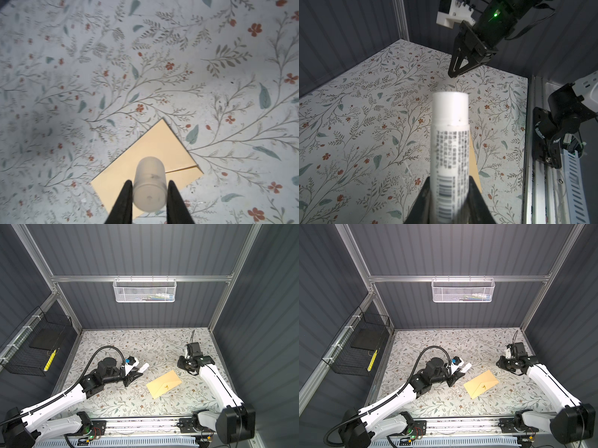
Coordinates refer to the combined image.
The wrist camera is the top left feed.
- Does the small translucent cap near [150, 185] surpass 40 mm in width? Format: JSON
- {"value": false}
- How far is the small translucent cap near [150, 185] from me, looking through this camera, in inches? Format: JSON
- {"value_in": 3.2}
